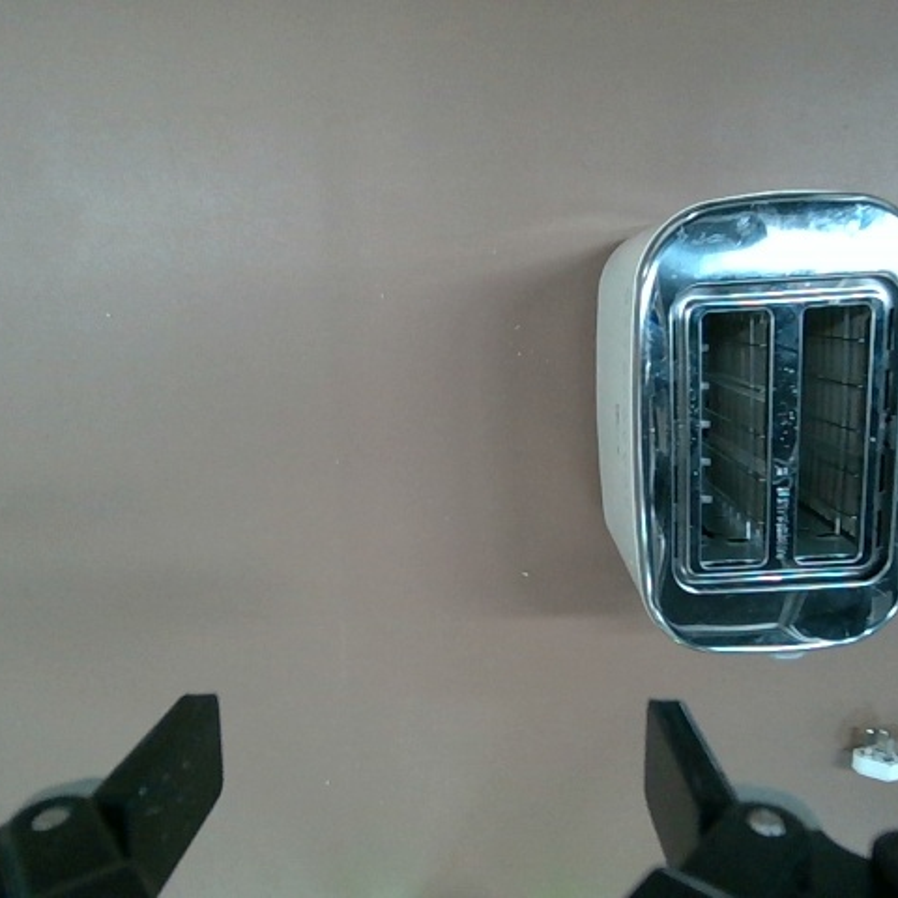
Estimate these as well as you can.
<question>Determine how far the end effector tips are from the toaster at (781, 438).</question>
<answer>27.9cm</answer>
